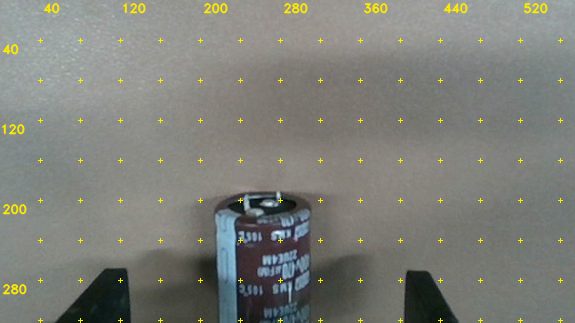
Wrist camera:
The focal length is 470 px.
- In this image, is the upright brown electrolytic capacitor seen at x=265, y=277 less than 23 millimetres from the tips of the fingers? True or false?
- false
